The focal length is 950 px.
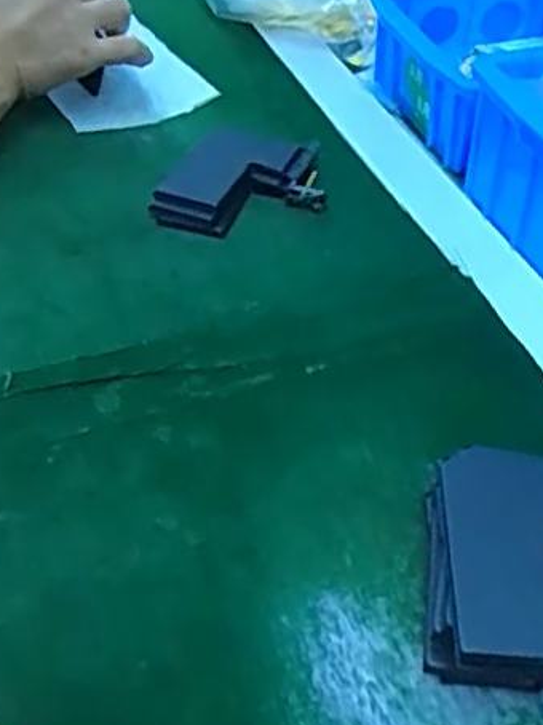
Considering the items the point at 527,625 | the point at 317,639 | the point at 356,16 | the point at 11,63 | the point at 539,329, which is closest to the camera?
the point at 527,625

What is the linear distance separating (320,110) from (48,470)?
33.0 cm

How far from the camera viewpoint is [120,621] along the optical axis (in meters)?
0.330

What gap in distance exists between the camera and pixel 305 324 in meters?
0.441

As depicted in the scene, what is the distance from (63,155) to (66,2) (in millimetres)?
89

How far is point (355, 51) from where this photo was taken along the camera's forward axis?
64.9 centimetres

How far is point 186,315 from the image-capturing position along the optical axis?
17.45 inches

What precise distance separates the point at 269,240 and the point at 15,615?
23.4 centimetres

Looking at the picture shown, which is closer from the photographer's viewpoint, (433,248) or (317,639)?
(317,639)

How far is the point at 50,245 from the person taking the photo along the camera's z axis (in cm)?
47.9

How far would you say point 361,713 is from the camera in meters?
0.313

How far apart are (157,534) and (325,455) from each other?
0.246ft

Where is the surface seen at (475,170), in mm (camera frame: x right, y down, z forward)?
(112, -106, 513)

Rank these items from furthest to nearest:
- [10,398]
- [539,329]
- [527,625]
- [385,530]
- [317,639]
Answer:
1. [539,329]
2. [10,398]
3. [385,530]
4. [317,639]
5. [527,625]

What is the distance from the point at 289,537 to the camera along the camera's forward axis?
0.360 m

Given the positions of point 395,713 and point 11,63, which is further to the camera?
point 11,63

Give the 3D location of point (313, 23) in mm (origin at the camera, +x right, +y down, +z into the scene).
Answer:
(30, -243, 661)

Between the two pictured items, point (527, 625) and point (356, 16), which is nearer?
point (527, 625)

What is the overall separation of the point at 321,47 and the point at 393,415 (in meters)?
0.345

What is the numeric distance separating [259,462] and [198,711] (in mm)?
103

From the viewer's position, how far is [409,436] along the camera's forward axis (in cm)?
39.5

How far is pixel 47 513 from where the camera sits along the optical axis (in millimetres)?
362

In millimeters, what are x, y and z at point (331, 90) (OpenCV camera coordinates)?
(40, -181, 617)
